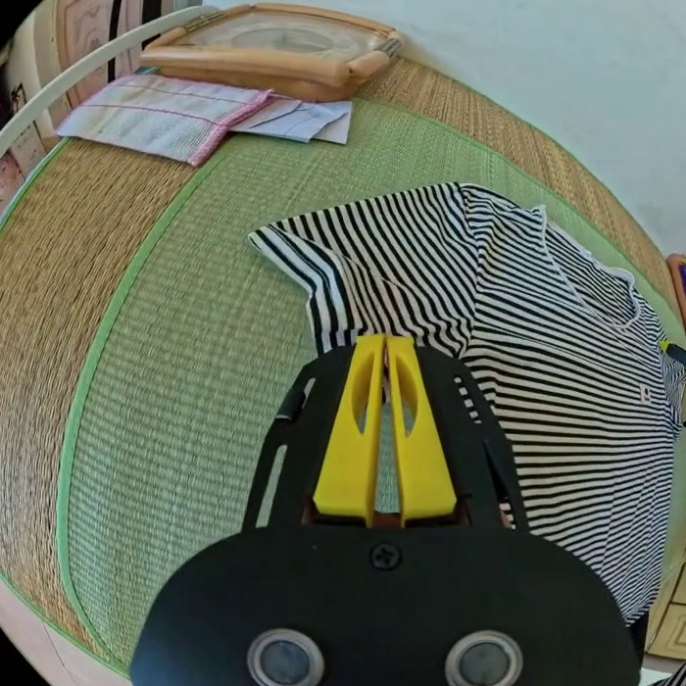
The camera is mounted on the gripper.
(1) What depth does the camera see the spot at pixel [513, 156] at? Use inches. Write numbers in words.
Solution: Fourteen inches
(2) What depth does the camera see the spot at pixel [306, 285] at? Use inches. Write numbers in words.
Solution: Eight inches
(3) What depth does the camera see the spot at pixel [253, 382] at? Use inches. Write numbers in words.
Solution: Seven inches
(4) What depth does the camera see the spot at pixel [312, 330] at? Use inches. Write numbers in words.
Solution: Eight inches
